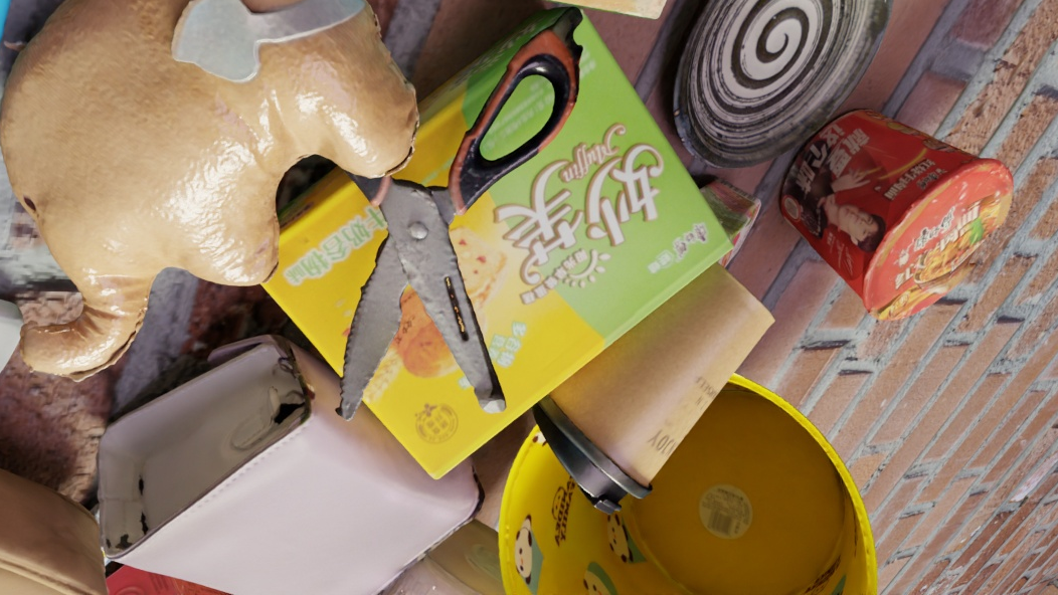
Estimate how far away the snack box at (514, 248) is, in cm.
49.2
